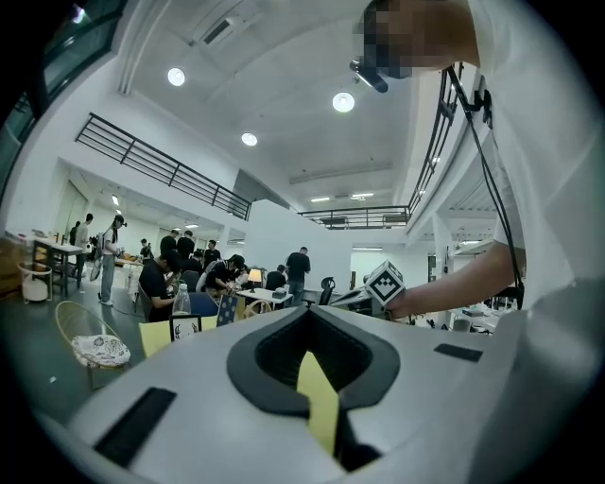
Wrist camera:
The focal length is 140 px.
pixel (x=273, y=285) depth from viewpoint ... 9.8 feet
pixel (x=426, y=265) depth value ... 15.2 feet
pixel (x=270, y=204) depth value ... 16.1 feet
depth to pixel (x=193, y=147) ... 10.9 feet
